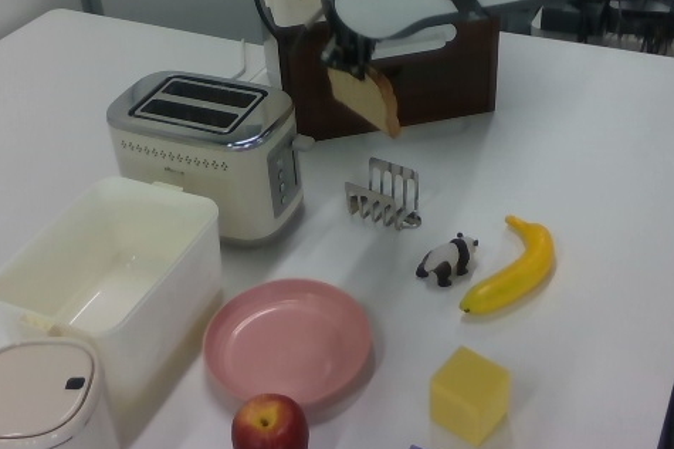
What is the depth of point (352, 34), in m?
1.034
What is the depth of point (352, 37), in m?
1.038
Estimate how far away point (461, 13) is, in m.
0.765
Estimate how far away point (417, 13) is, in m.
0.782
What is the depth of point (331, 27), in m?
1.020
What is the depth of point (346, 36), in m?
1.026
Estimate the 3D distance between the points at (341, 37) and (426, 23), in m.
0.236
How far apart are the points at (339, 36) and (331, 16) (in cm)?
2.9
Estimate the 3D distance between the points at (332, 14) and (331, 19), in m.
0.012
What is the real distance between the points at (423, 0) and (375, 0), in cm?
4.5
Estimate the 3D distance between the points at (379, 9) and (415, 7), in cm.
3.3
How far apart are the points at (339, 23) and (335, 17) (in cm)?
0.9
